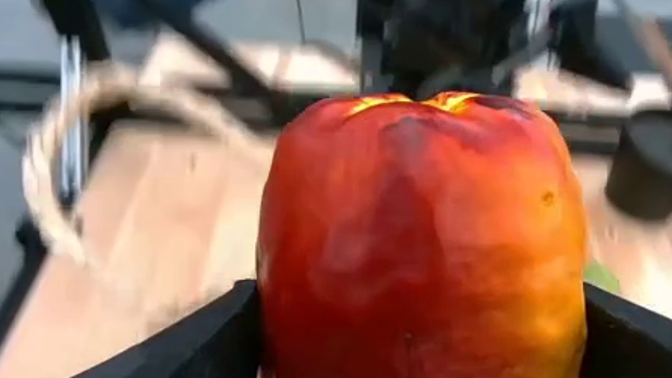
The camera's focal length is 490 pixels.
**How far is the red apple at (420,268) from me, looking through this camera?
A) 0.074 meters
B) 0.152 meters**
A

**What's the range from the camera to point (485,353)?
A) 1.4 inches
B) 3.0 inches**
B

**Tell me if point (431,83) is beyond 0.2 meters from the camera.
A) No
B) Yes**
B

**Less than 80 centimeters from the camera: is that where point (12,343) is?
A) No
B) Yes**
B

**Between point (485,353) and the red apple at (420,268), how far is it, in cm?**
1.8 centimeters

